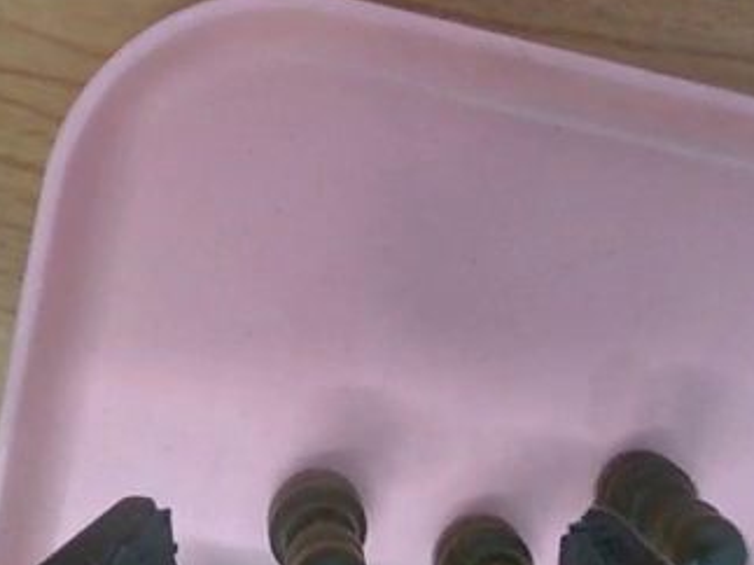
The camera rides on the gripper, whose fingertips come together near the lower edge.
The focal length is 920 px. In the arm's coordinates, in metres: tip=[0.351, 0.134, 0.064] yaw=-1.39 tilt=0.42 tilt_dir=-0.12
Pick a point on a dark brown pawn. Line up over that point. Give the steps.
Dark brown pawn: at (482, 561)
Where the gripper would land: (336, 433)
Offset right in the image ≈ 0.021 m
Offset up in the image ≈ -0.017 m
Image right, in the arm's axes = (cos(yaw), sin(yaw)) = (cos(-1.39), sin(-1.39)) = (0.180, -0.984)
Image up, in the arm's axes = (-sin(yaw), cos(yaw)) = (0.984, 0.180)
Move = offset right × image right + offset up × image up = 0.021 × (0.180, -0.984) + (-0.017) × (0.984, 0.180) = (-0.013, -0.024) m
Target = tip + move = (0.351, 0.134) + (-0.013, -0.024) = (0.338, 0.110) m
Distance to move = √((-0.013)² + (-0.024)²) = 0.027 m
Lined up to begin with (within 0.02 m)? 0.027 ≥ 0.02, so no
